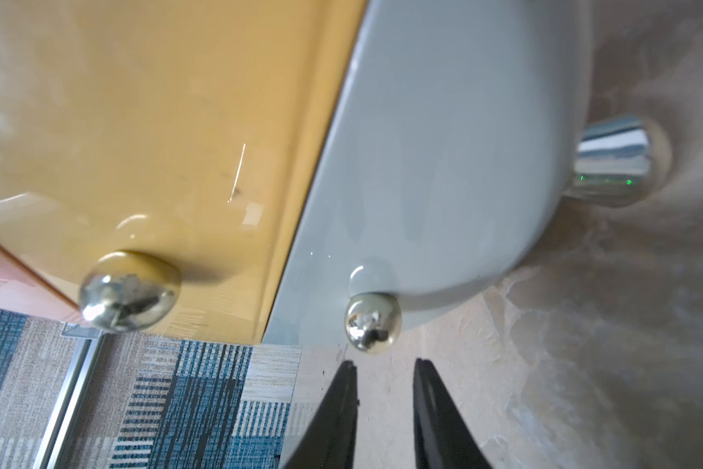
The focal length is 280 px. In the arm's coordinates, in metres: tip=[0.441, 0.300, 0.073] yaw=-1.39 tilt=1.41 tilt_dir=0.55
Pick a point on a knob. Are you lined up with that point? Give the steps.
Knob: pixel (130, 289)
Going straight down, the gripper lands at: (513, 394)
Offset right in the image ≈ 0.018 m (measured parallel to the ground, though from here the point appears left of the landing spot)
Offset up in the image ≈ 0.006 m
Image right, in the arm's axes = (cos(yaw), sin(yaw)) = (cos(-1.39), sin(-1.39)) = (0.180, -0.984)
Image up, in the arm's axes = (-sin(yaw), cos(yaw)) = (0.984, 0.180)
Move = offset right * image right + offset up * image up = 0.018 * (0.180, -0.984) + 0.006 * (0.984, 0.180) = (0.009, -0.017) m
New position = tip + move = (0.441, 0.300) + (0.009, -0.017) = (0.450, 0.283) m
Distance to move = sqrt(0.009^2 + (-0.017)^2) = 0.019 m
Lined up (within 0.02 m)? 0.019 < 0.02, so yes
